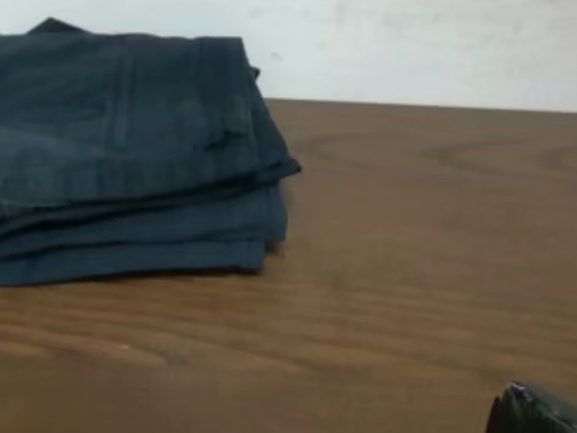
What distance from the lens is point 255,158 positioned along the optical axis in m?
0.404

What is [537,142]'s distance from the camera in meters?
0.580

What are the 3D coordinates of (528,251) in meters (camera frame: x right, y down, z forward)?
(0.155, 0.023, 0.438)

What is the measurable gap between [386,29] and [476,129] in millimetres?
122

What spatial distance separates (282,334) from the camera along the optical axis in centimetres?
34.5

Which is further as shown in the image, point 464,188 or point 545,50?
point 545,50

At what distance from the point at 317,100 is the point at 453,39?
0.134 metres

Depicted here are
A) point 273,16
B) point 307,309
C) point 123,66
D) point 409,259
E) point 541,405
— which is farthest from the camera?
point 273,16

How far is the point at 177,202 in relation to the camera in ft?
1.237

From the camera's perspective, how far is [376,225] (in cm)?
44.5

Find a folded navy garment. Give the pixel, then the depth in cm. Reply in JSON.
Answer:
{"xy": [89, 152], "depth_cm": 38.5}

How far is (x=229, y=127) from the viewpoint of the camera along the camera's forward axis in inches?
16.67

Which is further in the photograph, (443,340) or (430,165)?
(430,165)

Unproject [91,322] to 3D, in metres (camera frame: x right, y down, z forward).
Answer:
(-0.109, 0.059, 0.333)

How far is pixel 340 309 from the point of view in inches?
14.47

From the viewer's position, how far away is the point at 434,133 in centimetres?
57.7

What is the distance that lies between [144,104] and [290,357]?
0.716 feet

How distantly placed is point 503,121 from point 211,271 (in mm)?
360
